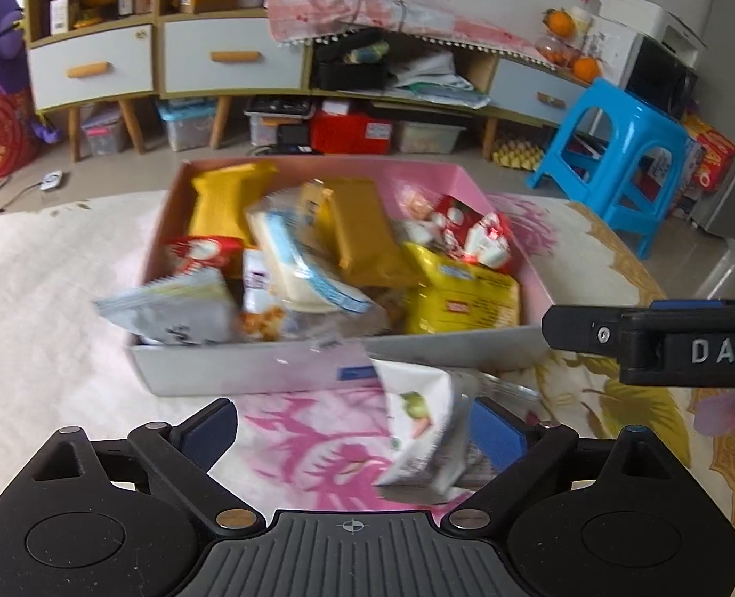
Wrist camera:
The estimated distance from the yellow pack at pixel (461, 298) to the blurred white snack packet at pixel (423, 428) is 82 mm.
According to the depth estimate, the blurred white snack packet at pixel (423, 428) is 185 mm from the camera.
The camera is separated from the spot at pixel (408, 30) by 889 mm.
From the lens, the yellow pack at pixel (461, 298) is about 230 mm away.
